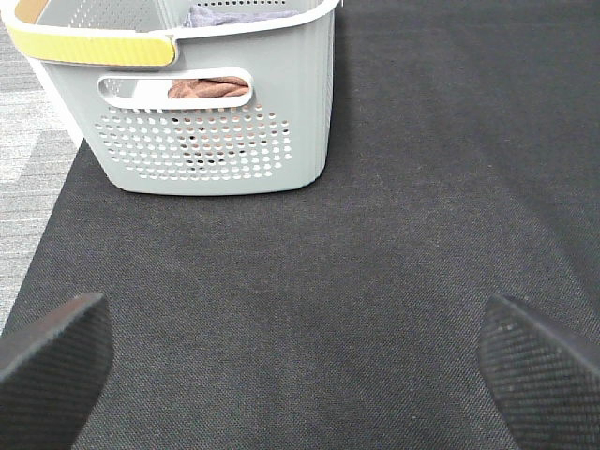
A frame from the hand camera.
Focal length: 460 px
The distance between the lens and the brown towel at pixel column 207, row 90 is 18 inches.
The estimated depth of the grey perforated basket at pixel column 215, row 141 from the camera is 16 inches.
The estimated distance from the spot at pixel column 161, row 217 to the spot at pixel column 250, row 95 is 7 inches.
The camera sees the spot at pixel column 161, row 217 at a depth of 18 inches.
Between the spot at pixel column 445, row 354 and the spot at pixel column 65, row 154, the object deeper in the scene is the spot at pixel column 65, row 154.
A straight line from the spot at pixel column 385, row 247 to the brown towel at pixel column 207, row 90 would be 9 inches long.
